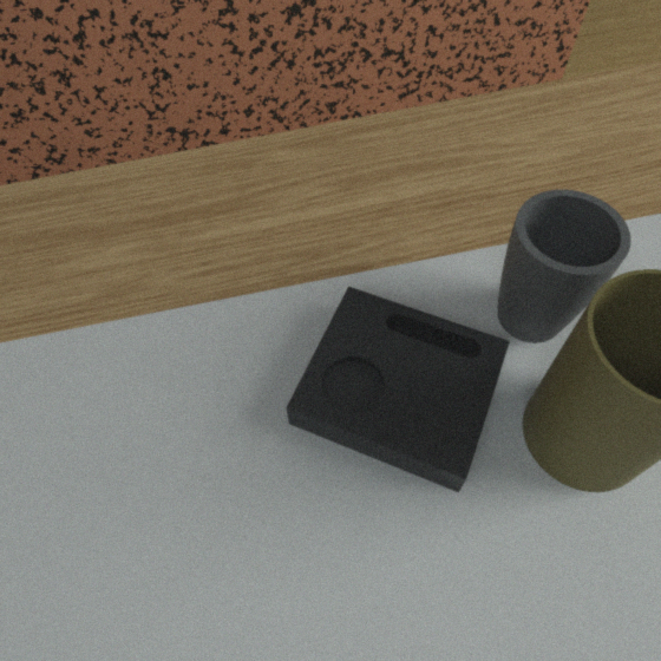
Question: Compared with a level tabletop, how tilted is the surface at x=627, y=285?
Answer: 90 degrees

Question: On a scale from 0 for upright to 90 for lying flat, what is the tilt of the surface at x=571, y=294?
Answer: 4 degrees

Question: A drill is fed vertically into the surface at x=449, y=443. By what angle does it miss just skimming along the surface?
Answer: 90 degrees

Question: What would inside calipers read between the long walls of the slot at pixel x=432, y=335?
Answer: 1.1 cm

